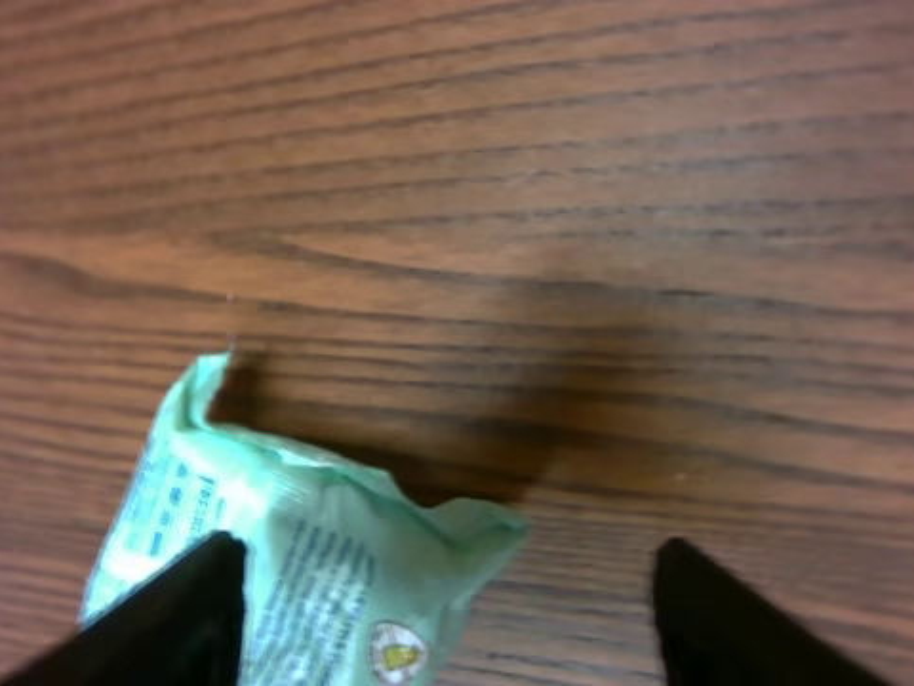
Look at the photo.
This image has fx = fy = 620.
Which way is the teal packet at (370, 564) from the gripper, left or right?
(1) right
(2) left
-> 2
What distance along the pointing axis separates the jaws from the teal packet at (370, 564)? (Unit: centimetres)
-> 1.0 centimetres
